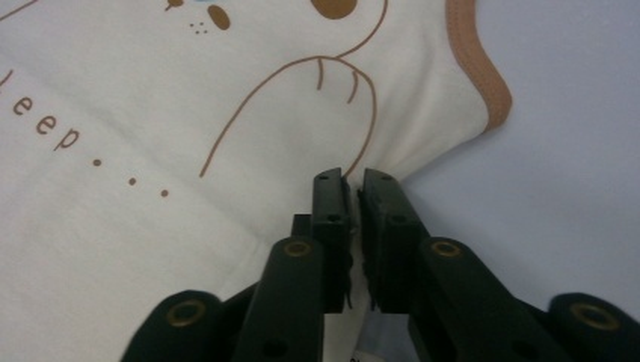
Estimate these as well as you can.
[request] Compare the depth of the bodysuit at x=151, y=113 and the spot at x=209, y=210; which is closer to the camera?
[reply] The spot at x=209, y=210 is in front.
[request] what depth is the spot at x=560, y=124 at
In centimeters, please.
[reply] Roughly 12.0 centimeters from the viewpoint.
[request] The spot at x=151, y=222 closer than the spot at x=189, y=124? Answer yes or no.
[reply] Yes.
